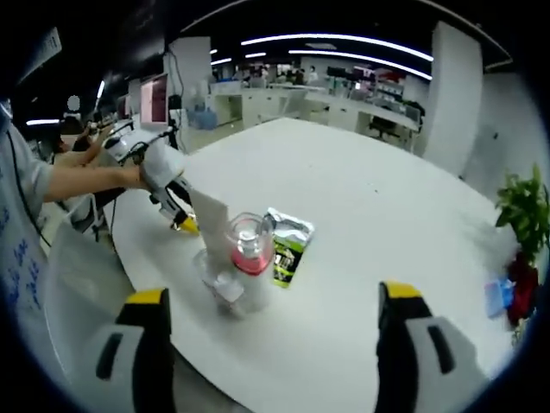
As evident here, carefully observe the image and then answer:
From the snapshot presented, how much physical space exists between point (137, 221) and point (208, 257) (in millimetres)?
360

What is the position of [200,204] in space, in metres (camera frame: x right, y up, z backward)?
(-0.074, 0.002, -0.171)

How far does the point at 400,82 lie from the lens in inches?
126.52

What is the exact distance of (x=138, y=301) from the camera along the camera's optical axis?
0.233 feet

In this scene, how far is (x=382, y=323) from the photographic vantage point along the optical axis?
0.07 metres

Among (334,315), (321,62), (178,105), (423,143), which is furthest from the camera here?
(321,62)

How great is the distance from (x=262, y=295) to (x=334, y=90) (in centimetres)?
553.1

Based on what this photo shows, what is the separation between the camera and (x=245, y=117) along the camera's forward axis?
2889mm

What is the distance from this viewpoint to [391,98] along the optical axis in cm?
364.6

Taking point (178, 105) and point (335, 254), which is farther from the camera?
point (178, 105)

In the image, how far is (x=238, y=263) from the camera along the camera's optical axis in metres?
0.17

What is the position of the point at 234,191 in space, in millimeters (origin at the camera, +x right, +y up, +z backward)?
(-110, 41, -482)

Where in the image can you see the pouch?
[288, 245]

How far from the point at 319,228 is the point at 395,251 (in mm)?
182

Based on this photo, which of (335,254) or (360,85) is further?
(360,85)

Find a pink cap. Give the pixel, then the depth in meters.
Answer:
(247, 258), 0.170 meters

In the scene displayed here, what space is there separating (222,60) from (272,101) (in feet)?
11.21

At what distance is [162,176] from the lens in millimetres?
261

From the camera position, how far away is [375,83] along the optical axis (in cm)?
334.3

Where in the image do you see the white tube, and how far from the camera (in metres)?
[211,219], 0.170 metres
